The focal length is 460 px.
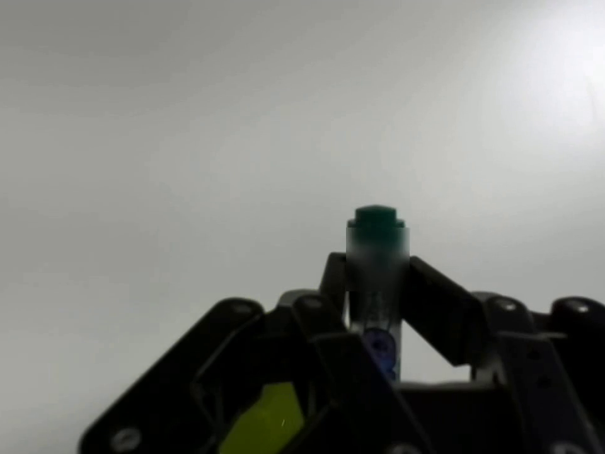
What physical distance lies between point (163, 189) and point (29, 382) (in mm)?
146

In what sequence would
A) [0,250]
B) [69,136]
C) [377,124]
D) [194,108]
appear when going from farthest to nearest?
1. [377,124]
2. [194,108]
3. [69,136]
4. [0,250]

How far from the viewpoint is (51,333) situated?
0.28 metres

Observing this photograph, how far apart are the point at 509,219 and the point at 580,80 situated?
8.16 inches

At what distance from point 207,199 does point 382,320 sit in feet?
0.69

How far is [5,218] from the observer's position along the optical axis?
290 millimetres

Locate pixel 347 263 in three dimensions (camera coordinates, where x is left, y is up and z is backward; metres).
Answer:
(-0.015, -0.013, -0.158)

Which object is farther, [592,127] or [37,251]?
[592,127]

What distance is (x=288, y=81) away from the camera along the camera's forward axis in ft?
1.27

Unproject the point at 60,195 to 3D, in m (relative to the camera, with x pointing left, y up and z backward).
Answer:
(0.161, 0.021, -0.305)

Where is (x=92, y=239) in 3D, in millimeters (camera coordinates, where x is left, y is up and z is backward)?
(139, -8, -303)

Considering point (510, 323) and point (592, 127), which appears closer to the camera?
point (510, 323)

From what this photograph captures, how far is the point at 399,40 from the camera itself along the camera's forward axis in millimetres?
438

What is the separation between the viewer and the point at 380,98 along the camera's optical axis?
41.2 cm

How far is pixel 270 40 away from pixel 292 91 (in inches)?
1.93

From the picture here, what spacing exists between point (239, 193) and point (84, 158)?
0.11 m

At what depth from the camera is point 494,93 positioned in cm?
46.0

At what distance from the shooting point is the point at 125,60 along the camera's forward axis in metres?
0.34

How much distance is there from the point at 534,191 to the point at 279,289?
270 millimetres

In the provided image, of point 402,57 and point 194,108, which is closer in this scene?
point 194,108

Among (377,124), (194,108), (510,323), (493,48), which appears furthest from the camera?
(493,48)

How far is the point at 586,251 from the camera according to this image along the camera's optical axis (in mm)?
440

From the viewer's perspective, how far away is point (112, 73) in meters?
0.34
